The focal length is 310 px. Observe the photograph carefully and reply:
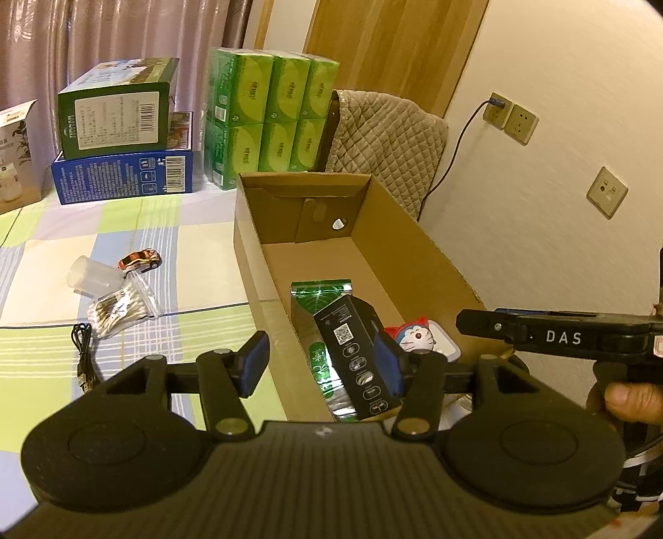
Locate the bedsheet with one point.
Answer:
[50, 257]

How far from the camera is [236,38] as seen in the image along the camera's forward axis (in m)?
1.081

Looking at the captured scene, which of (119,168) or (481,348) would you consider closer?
(481,348)

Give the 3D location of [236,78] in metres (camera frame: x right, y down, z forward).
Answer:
(-0.143, -0.304, 0.432)

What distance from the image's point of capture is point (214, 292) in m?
0.401

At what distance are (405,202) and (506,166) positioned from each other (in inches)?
13.75

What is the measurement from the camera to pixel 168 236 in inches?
17.66

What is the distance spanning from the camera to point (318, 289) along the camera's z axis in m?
0.405

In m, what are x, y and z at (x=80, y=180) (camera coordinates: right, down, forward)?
(-0.435, -0.148, 0.412)

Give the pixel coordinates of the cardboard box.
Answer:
(414,232)

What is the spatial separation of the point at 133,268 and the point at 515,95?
0.939 meters

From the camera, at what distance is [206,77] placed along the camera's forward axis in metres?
1.176

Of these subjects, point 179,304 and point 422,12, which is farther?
point 422,12

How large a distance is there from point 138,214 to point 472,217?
2.810 ft

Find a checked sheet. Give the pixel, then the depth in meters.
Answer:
[124,232], 0.426 meters

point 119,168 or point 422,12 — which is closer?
point 119,168

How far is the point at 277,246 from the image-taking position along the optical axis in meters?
0.489

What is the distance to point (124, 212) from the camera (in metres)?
0.457

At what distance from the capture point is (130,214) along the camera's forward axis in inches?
17.97

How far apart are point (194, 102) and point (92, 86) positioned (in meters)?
1.077
